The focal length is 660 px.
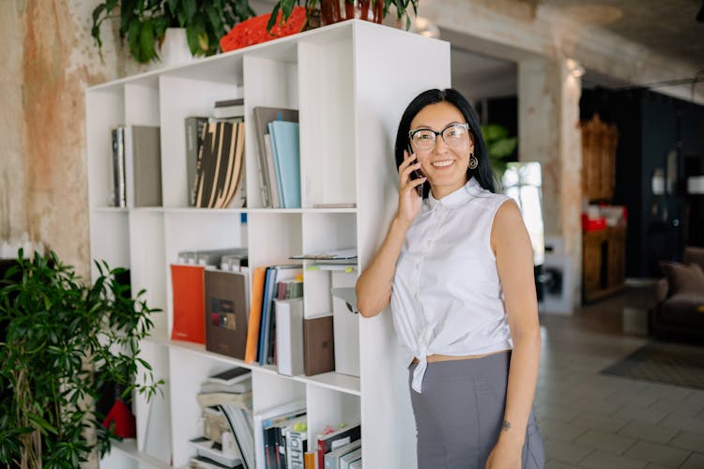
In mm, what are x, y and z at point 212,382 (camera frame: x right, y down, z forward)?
(-678, 719, 3197)

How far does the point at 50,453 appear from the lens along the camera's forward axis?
2.97m

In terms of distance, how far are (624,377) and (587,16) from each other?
15.8 feet

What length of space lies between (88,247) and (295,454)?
66.5 inches

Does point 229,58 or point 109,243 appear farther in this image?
point 109,243

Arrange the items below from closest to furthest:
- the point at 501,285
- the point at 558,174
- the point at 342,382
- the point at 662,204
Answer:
1. the point at 501,285
2. the point at 342,382
3. the point at 558,174
4. the point at 662,204

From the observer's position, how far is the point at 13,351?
2670 millimetres

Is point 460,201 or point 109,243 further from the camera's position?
point 109,243

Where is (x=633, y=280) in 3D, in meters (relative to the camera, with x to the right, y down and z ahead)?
(4.68, 0.77, 10.95)

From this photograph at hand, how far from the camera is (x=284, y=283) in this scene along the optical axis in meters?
2.51

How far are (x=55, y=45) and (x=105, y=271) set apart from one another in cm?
117

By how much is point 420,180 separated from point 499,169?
8.93 meters

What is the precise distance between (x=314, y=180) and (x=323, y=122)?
22 centimetres

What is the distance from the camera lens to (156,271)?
3.37 m

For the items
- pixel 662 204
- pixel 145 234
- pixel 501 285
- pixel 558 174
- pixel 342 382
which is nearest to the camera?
pixel 501 285

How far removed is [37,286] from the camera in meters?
2.75

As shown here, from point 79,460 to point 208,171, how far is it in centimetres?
140

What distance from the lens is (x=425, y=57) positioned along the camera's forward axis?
2.32 meters

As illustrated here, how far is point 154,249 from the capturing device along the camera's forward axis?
3352 millimetres

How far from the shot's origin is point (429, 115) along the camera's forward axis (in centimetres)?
199

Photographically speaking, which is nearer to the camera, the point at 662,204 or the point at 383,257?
the point at 383,257

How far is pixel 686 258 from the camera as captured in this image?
23.6 ft

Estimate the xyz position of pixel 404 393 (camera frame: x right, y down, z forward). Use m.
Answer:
(0.18, 0.54, 2.25)
